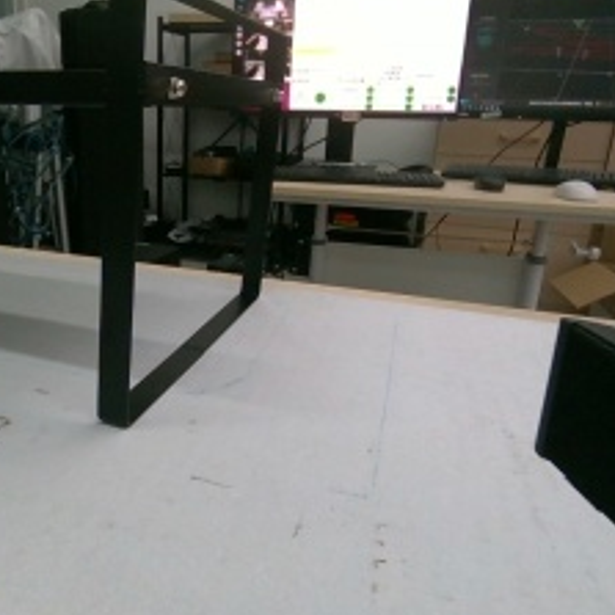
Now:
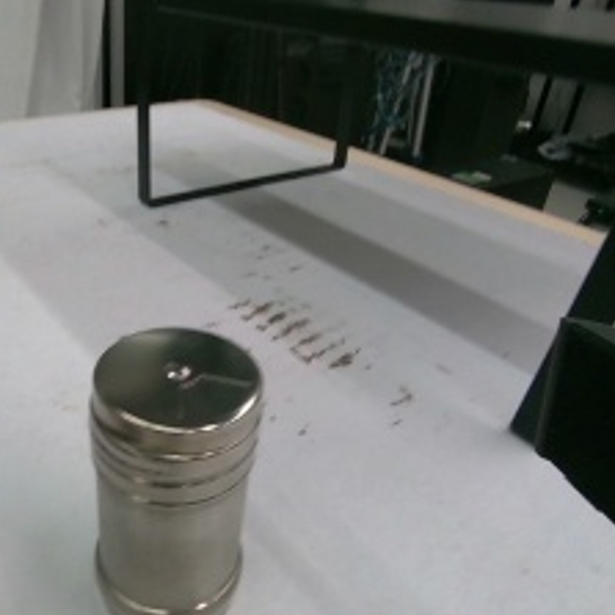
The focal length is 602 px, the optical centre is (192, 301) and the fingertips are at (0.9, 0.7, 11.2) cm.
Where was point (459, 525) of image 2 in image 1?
[51, 511]
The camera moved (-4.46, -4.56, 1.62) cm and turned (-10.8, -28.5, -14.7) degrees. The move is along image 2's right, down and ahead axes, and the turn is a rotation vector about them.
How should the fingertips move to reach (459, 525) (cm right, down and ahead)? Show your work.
Match in image 1: (51, 511)
Lens distortion: small
Without the rotation = (51, 511) rotated by (10.8, 28.5, 14.7) degrees = (321, 386)
Parallax in y = 386 - 525 = -139 px
Pixels from centre = 386 - 301 = 85 px
Depth = (focal length * move down - pixels from centre * move ahead) / parallax = (602 * (-4.56) - 85 * 1.62) / (-139) = (-2745.12 - 137.7) / (-139) = -2882.82 / (-139) = 20.7 cm
Right of the camera = (x - centre x) * depth / focal length = (459 - 192) * 20.7 / 602 = 9.2 cm
Down from the camera = (y - centre y) * depth / focal length = (525 - 301) * 20.7 / 602 = 7.7 cm
From the fingertips = (right, down, depth) - fingertips = (9.2, 7.7, 20.7) - (0.9, 0.7, 11.2) = (8.3, 7.0, 9.5) cm
Between the fingers? no
